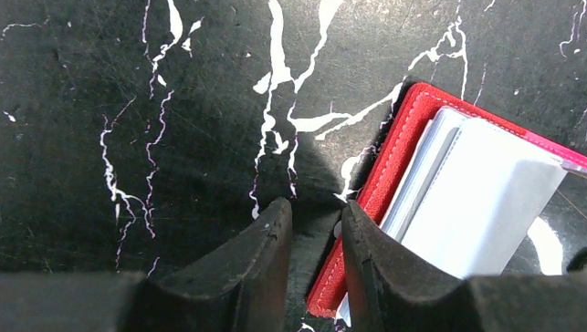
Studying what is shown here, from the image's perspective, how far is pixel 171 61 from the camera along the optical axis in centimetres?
12.6

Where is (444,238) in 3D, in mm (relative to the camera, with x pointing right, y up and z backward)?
(62, -30, -158)

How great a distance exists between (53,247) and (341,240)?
0.101 meters

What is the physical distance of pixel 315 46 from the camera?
5.16 inches

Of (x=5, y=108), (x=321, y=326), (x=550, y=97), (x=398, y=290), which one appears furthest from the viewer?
(x=321, y=326)

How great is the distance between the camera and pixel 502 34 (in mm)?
140

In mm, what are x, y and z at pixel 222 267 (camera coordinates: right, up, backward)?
(-15, -21, -84)

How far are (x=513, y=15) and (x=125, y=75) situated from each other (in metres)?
0.136

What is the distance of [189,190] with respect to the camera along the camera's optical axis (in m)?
0.142

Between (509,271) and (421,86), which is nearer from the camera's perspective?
(421,86)

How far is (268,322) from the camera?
0.309 ft

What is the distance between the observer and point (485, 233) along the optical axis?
15.7 cm

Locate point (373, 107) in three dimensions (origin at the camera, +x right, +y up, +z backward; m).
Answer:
(0.030, 0.022, -0.142)

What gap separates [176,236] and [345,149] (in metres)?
0.070

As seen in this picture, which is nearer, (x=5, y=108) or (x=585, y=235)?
(x=5, y=108)

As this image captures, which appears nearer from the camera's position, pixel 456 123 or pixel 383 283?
pixel 383 283

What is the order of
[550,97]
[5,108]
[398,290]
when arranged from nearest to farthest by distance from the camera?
[398,290] → [5,108] → [550,97]

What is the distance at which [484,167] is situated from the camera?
0.147m

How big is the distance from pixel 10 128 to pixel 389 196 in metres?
0.129

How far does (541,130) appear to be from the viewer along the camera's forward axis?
0.520 feet

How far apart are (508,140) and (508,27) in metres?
0.042

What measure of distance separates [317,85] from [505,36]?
2.90 inches

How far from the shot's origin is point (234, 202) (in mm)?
147
